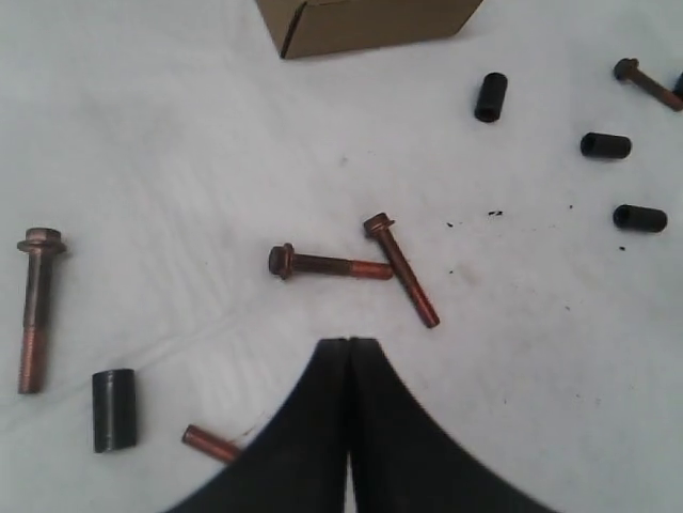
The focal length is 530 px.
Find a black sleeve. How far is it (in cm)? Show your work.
Position in the image: (113, 408)
Opposite edges: (113, 370), (115, 450)
Apparent span = √((115 - 113)² + (450 - 370)²) = 80 px
Physical span ≈ 3.3 cm
Distance = focal length · physical span / apparent span = 530 · 3.3 / 80 = 21.9 cm
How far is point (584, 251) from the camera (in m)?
0.375
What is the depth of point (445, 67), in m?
0.385
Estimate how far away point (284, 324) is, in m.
0.282
